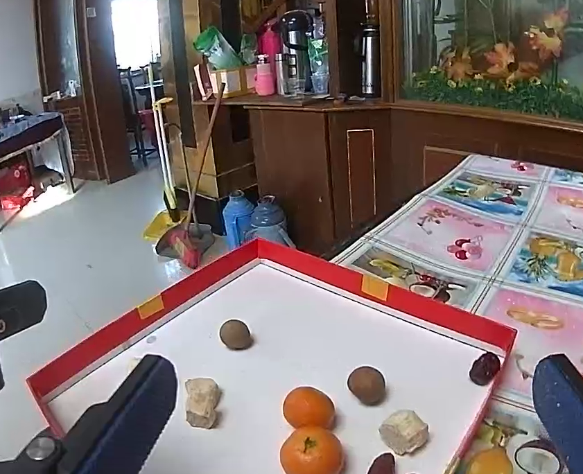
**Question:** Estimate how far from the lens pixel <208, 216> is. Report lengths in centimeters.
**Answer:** About 232.2 cm from the camera.

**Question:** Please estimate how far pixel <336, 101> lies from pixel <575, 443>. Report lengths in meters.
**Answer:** That's roughly 1.638 m.

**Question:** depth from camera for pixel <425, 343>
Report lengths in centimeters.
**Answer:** Pixel <425, 343> sits about 31.5 cm away.

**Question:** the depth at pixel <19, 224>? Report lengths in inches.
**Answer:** 117.9 in or so.

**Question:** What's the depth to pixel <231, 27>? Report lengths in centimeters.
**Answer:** Its depth is about 204.6 cm.

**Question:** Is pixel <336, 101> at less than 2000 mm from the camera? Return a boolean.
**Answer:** True

